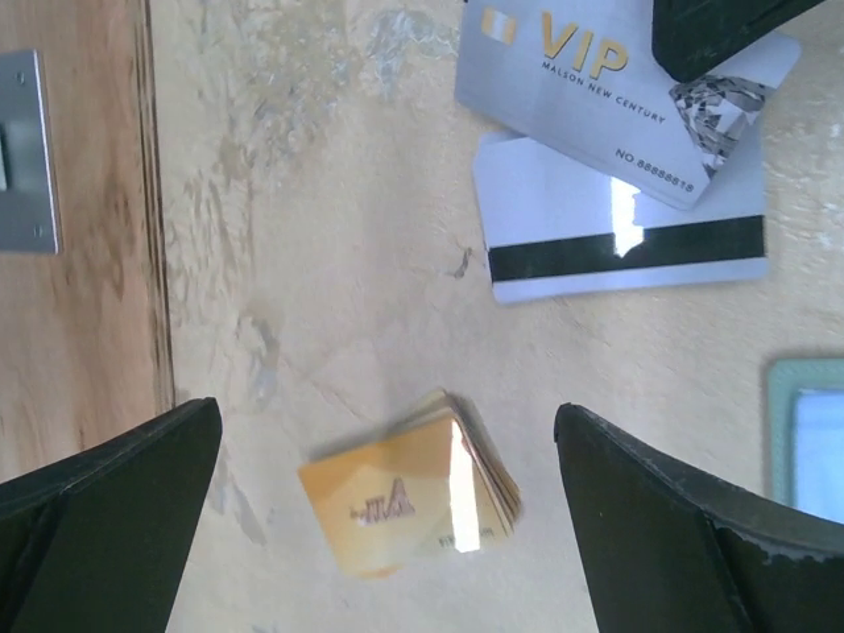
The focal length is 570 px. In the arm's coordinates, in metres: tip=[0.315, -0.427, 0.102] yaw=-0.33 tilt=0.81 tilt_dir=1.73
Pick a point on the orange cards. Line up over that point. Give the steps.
Orange cards: at (409, 501)
Where the gripper would land: (486, 355)
Gap right in the image ~ -0.030 m
Gap up in the image ~ -0.064 m
Image right, in the arm's axes = (cos(yaw), sin(yaw)) = (cos(-0.33), sin(-0.33)) = (0.946, -0.324)
Image up, in the arm's axes = (-sin(yaw), cos(yaw)) = (0.324, 0.946)
Move = gap right * image right + gap up * image up = -0.030 * (0.946, -0.324) + (-0.064) * (0.324, 0.946) = (-0.049, -0.051) m
Target = tip + move = (0.315, -0.427) + (-0.049, -0.051) = (0.266, -0.478) m
Distance to move = sqrt((-0.049)**2 + (-0.051)**2) = 0.071 m
Lined up before the move (within 0.02 m)? 0.071 >= 0.02, so no
